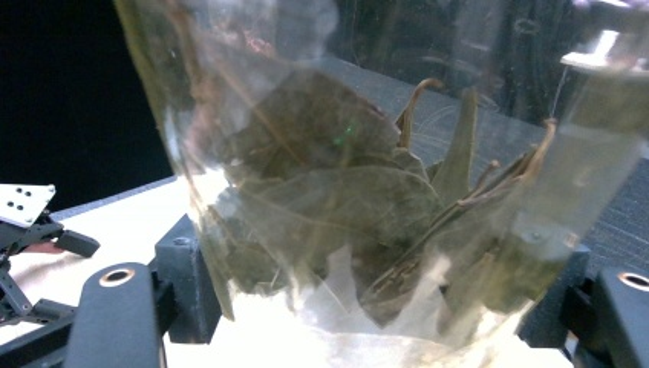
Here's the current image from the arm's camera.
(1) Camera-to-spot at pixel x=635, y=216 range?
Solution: Somewhere near 59.0 cm.
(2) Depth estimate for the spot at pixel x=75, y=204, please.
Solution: I'd estimate 113.3 cm.
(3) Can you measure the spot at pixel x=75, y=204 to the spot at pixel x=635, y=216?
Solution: Roughly 151.0 cm.
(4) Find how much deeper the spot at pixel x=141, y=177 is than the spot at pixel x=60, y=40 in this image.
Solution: Close to 32.7 cm.
